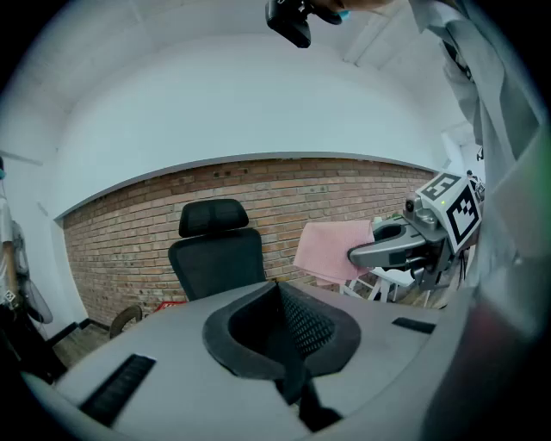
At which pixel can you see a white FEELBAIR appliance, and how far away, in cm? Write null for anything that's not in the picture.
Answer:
null
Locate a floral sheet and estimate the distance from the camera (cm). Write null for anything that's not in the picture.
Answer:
null
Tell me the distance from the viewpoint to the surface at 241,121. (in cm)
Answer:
66.7 centimetres
